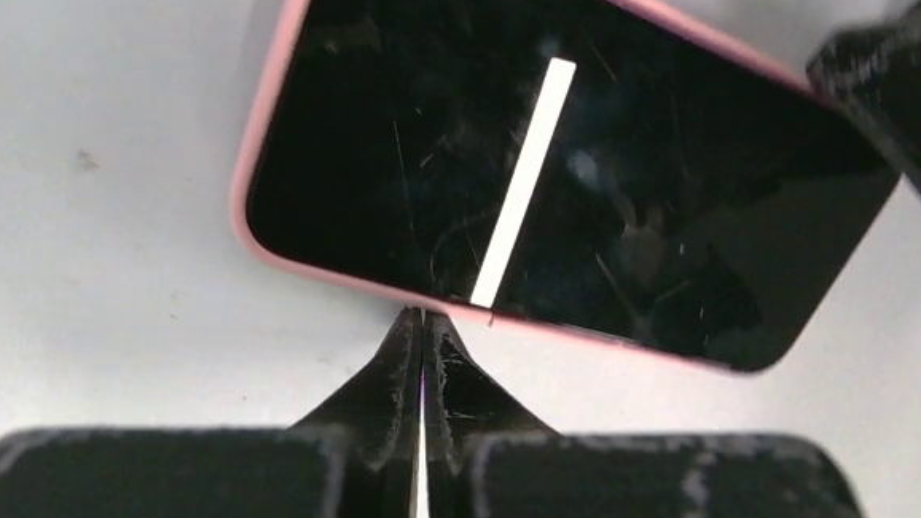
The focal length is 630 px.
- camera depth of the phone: 15.3 centimetres
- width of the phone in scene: 7.2 centimetres
